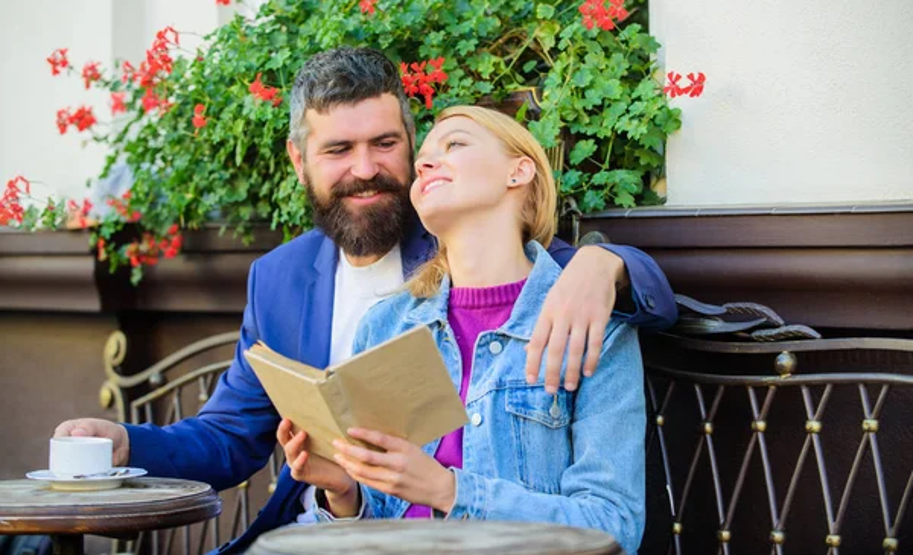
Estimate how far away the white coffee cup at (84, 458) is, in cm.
257.0
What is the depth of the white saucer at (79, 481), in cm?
258.6
